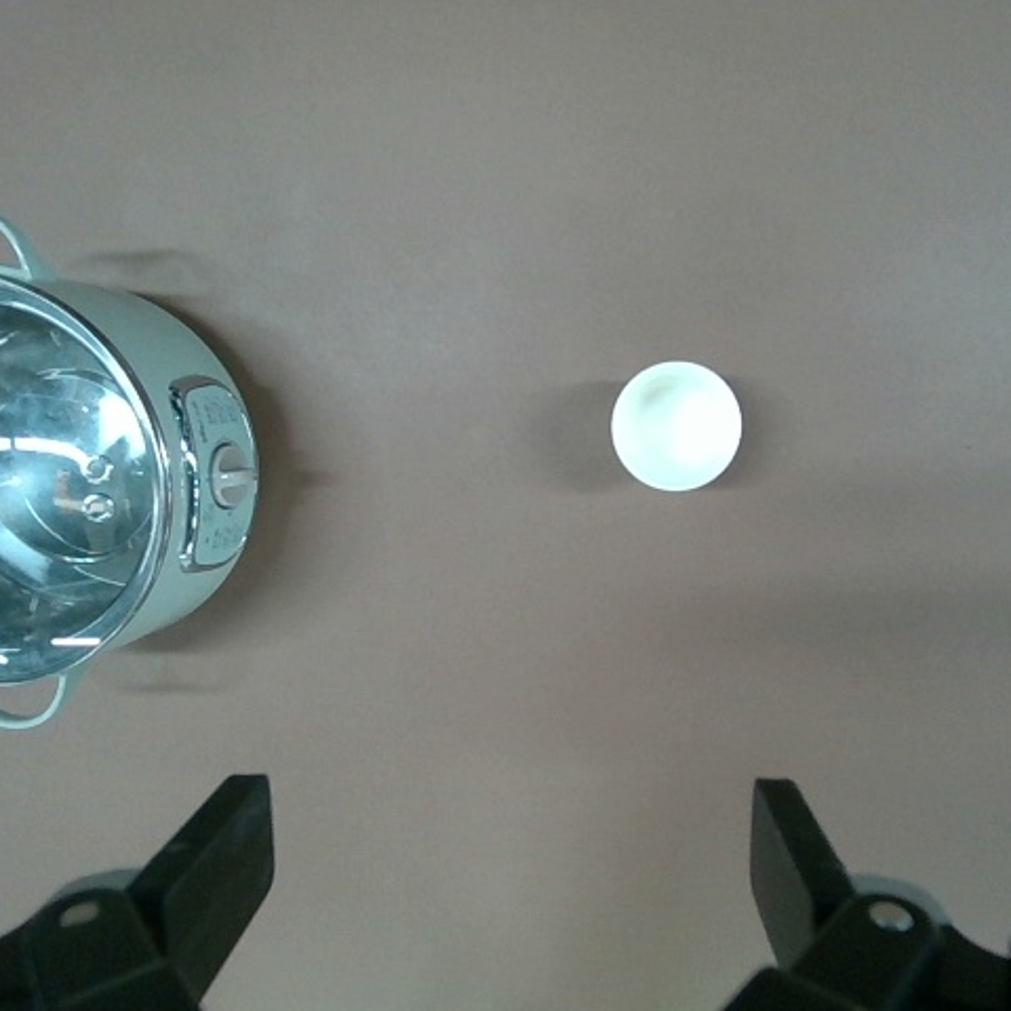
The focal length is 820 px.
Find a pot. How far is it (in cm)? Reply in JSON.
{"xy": [72, 447], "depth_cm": 50.0}
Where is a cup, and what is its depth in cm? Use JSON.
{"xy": [675, 415], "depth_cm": 51.9}
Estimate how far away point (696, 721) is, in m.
0.603
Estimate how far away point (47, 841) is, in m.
0.652
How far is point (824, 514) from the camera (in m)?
0.574
